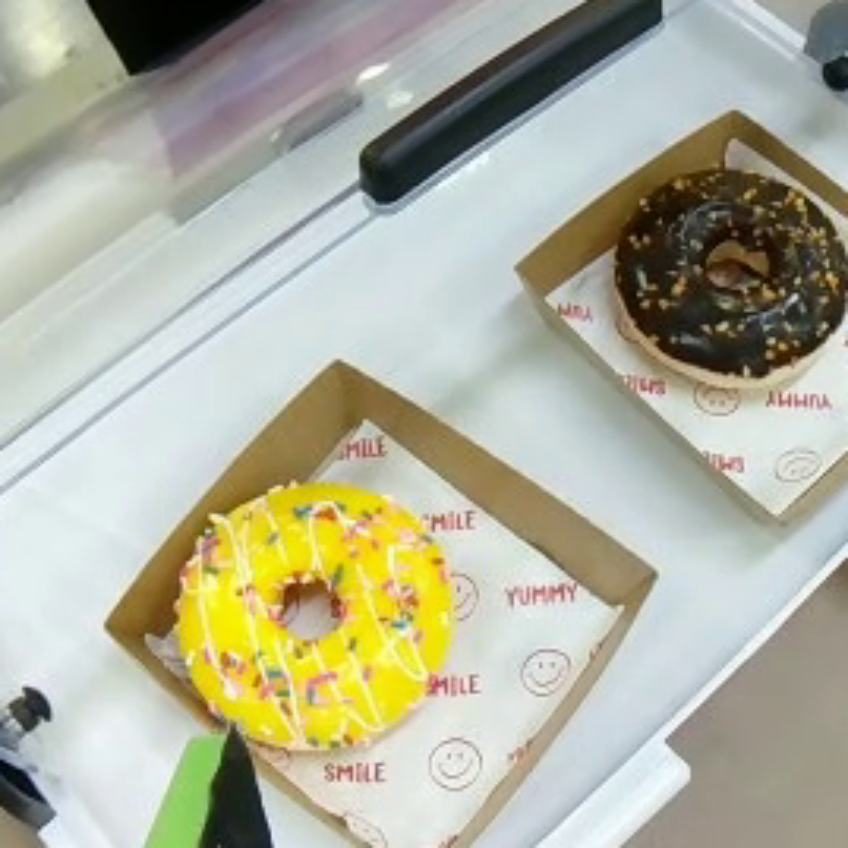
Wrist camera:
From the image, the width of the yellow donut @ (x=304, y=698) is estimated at 0.092 m.
